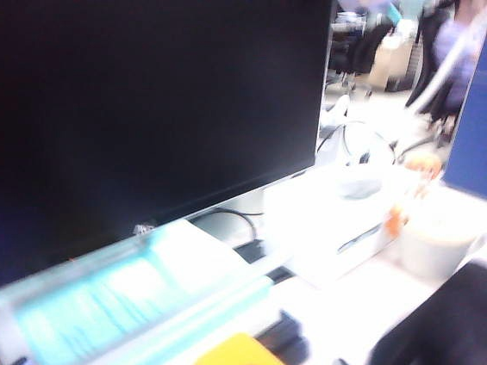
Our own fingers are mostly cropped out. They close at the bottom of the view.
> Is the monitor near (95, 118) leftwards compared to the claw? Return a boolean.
True
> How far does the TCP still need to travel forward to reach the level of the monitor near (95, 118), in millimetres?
I'd say 237 millimetres.
